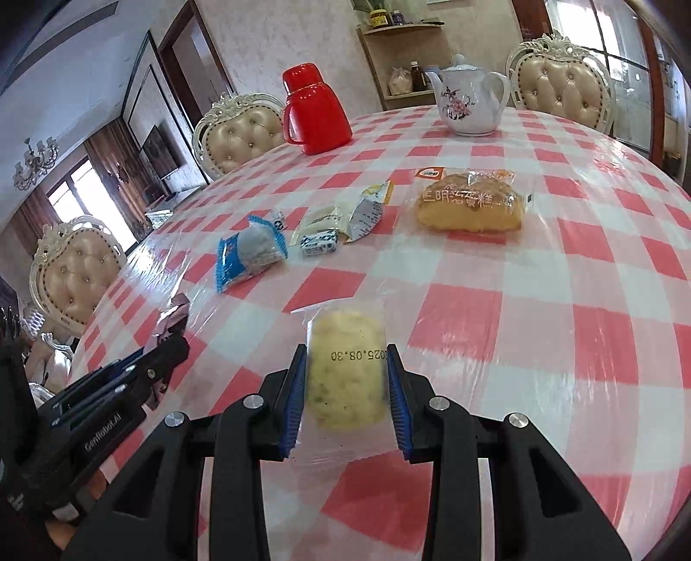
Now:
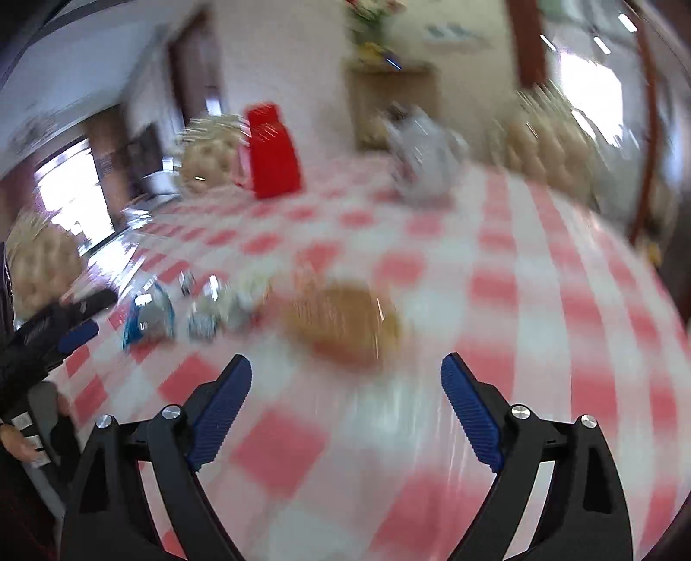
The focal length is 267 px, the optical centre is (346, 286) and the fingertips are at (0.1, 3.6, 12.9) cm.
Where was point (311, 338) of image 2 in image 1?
[445, 228]
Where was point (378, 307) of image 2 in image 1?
[509, 187]
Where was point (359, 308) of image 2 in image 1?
[496, 188]
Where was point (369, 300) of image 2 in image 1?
[499, 183]
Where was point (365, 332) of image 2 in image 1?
[508, 205]
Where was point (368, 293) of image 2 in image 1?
[494, 179]
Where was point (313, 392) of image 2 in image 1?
[468, 265]
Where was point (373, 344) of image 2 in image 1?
[513, 215]
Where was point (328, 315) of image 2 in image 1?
[470, 194]
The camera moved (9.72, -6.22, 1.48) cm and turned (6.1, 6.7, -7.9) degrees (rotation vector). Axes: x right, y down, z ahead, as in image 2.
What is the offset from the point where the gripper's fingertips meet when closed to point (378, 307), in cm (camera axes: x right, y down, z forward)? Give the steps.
In image 1: (509, 187)
Lens distortion: too large to triangulate
Depth ~ 18.8 cm
Right of the camera = (x - centre x) * depth / focal length = (378 - 346) * 18.8 / 267 = 2.3 cm
Down from the camera = (y - centre y) * depth / focal length = (307 - 286) * 18.8 / 267 = 1.5 cm
From the fingertips = (right, down, depth) - fingertips = (2.3, 1.5, 18.8) - (0.1, 3.6, 12.9) = (2.2, -2.1, 5.9) cm
Between the fingers? no
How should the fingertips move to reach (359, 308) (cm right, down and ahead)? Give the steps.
In image 1: (496, 188)
Lens distortion: too large to triangulate
Depth ~ 18.7 cm
Right of the camera = (x - centre x) * depth / focal length = (359 - 346) * 18.7 / 267 = 0.9 cm
Down from the camera = (y - centre y) * depth / focal length = (308 - 286) * 18.7 / 267 = 1.5 cm
From the fingertips = (right, down, depth) - fingertips = (0.9, 1.5, 18.7) - (0.1, 3.6, 12.9) = (0.8, -2.1, 5.8) cm
Between the fingers? no
